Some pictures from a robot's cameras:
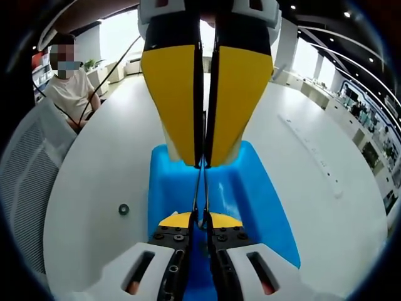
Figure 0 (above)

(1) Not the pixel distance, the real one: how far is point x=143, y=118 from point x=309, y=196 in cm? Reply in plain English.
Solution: ~37.7cm
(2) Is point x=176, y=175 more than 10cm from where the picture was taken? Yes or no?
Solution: Yes.
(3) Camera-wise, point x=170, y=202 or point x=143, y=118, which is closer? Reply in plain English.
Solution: Point x=170, y=202 is the nearer one.
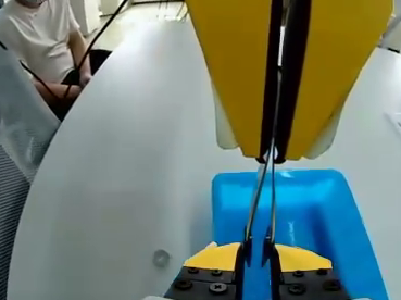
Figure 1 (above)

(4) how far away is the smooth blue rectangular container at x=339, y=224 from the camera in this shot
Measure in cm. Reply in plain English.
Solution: It's 17.4cm away.
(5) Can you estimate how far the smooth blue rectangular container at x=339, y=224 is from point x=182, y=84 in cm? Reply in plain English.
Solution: 31.6cm or so.
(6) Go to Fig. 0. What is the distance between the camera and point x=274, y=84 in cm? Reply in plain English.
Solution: Estimated at 67.8cm.
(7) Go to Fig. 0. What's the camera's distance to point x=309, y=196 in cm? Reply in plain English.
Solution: That's 16.3cm.
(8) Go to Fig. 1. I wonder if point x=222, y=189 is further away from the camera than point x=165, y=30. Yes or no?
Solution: No.
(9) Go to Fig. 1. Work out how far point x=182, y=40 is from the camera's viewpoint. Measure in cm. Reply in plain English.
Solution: It's 52.3cm away.
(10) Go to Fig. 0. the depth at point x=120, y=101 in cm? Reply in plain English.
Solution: Point x=120, y=101 sits about 35.1cm away.
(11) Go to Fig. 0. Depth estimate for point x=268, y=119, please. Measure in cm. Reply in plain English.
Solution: Roughly 32.0cm.
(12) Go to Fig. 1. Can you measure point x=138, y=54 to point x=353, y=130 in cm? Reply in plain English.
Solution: Around 46.2cm, point to point.
